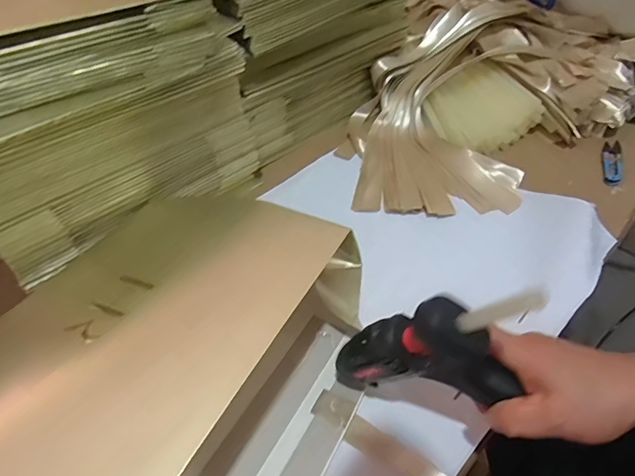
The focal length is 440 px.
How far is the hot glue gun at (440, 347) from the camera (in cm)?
30.8
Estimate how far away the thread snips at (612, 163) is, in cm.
62.5
